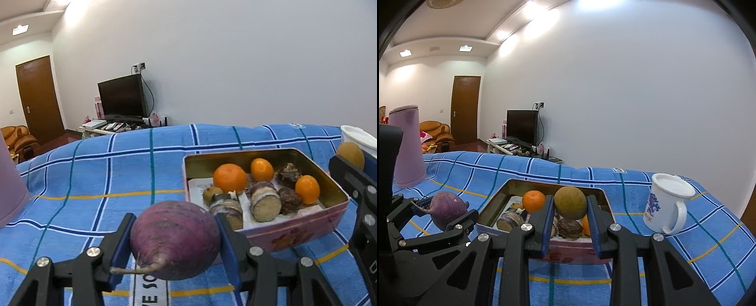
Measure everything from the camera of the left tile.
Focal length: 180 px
Who's closer to the camera, pixel (199,167) or the purple turnip at (175,242)?
A. pixel (199,167)
B. the purple turnip at (175,242)
B
In this image, is pixel (255,219) over 0.1 m away from the camera?
A. No
B. Yes
B
Which has more distance from the camera: pixel (249,275) or pixel (281,214)?
A. pixel (281,214)
B. pixel (249,275)
A
depth of pixel (162,151)
A. 0.305 m
B. 0.066 m
C. 0.654 m
D. 0.142 m
A
From the camera's point of view, is pixel (150,202) or pixel (233,61) farther away?
A. pixel (233,61)
B. pixel (150,202)
A
Tell me how far it is between pixel (233,61) and the purple turnip at (175,242).
A. 2.824 m
B. 0.627 m
C. 1.330 m
D. 0.295 m
C
